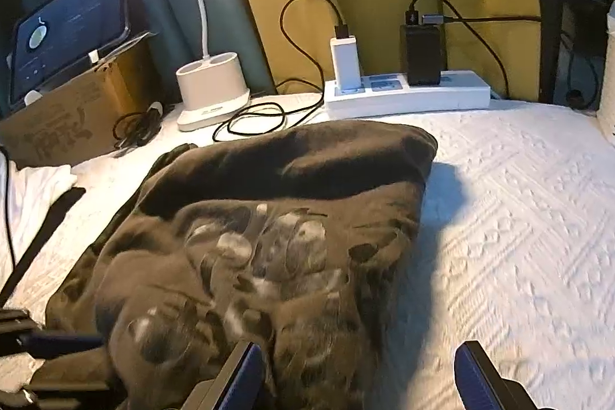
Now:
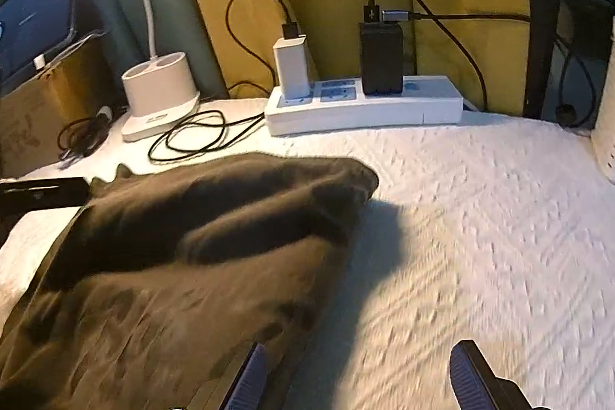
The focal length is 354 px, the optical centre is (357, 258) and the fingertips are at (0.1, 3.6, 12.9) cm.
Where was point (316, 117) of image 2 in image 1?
[369, 104]
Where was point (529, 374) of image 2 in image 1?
[576, 274]
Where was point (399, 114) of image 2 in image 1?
[439, 101]
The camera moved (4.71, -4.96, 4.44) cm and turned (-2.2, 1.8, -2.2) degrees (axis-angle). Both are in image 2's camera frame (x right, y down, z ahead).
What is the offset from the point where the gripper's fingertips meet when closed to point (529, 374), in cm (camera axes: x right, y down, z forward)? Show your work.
In image 1: (576, 274)
Lens distortion: too large to triangulate
Depth: about 15.3 cm
Right of the camera: about 8.5 cm
Down from the camera: about 5.8 cm
Offset = (right, down, depth) - fingertips = (8.5, 5.8, 15.3) - (0.1, 3.6, 12.9) = (8.4, 2.2, 2.4) cm
Between the fingers? no
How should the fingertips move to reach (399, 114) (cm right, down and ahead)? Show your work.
In image 1: (439, 101)
Lens distortion: too large to triangulate
Depth: about 30.9 cm
Right of the camera: about 4.0 cm
Down from the camera: about -13.4 cm
Offset = (right, down, depth) - fingertips = (4.0, -13.4, 30.9) - (0.1, 3.6, 12.9) = (3.9, -17.0, 18.0) cm
Between the fingers? no
